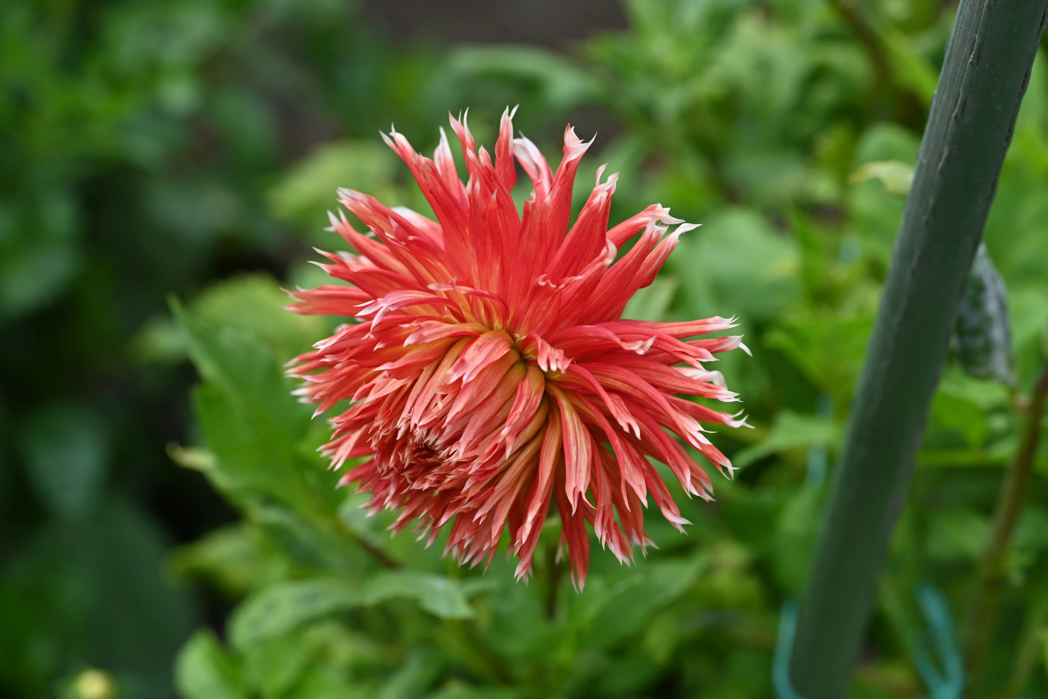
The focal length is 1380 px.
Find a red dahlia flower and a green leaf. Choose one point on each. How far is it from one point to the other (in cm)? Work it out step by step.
Red dahlia flower: pixel (508, 357), depth ≈ 39.4 cm
Green leaf: pixel (340, 598), depth ≈ 48.5 cm
Gap in the image plane ≈ 10.4 cm
Depth gap = 48.5 - 39.4 = 9.1 cm
Straight-line distance = √(gap in the image plane² + depth gap²) = √(10.4² + 9.1²) = 13.8 cm
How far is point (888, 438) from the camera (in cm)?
42.6
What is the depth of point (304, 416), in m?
0.49
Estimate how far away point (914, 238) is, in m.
0.40
